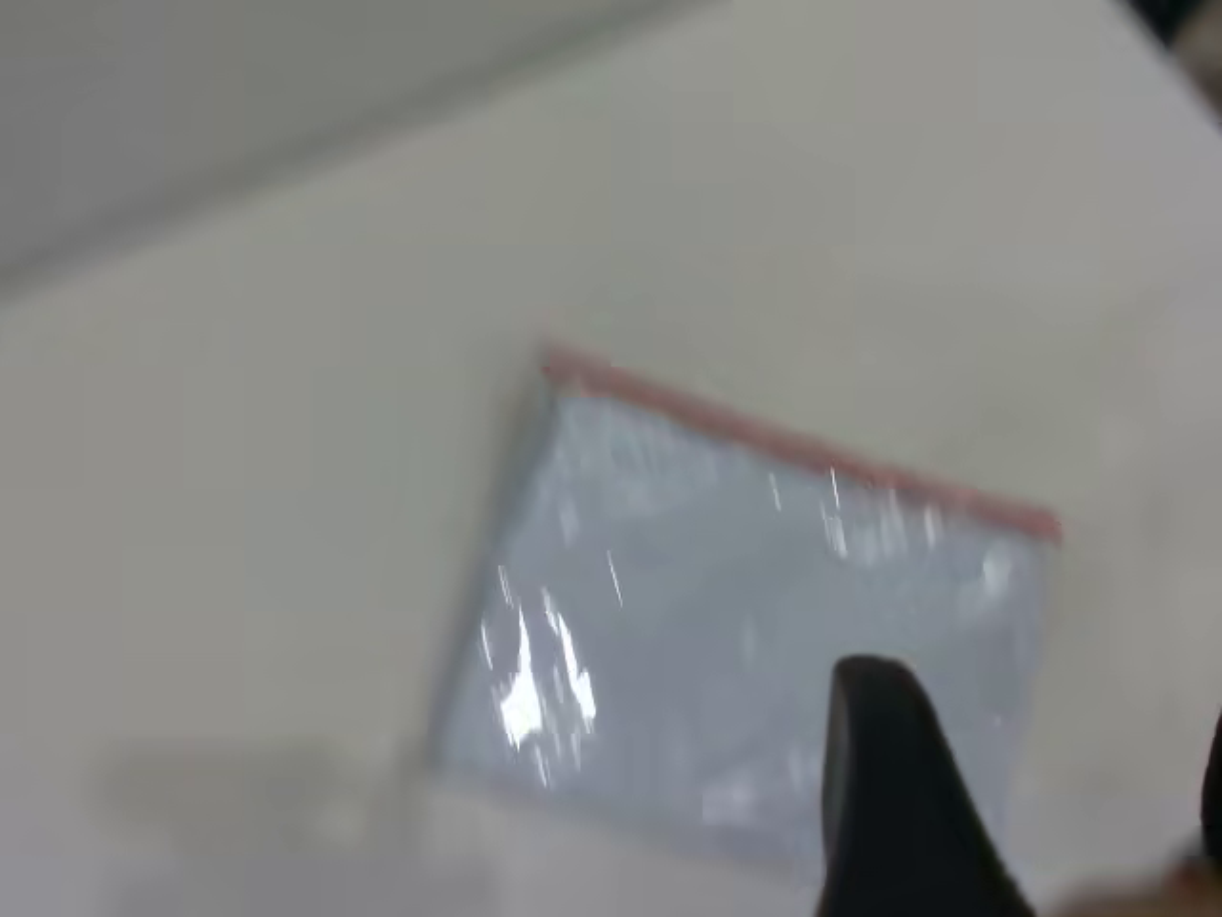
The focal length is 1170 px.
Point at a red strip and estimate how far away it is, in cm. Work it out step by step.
Position in the image: (566, 367)
Edge pixels: (544, 361), (1060, 534)
Span in pixels = √((1060 - 544)² + (534 - 361)²) = 544 px
Physical span ≈ 32.1 cm
Depth = focal length × physical span / span in pixels = 1170 × 32.1 / 544 = 69.0 cm
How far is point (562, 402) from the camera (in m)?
0.641
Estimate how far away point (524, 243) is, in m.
0.668
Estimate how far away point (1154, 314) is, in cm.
77.4
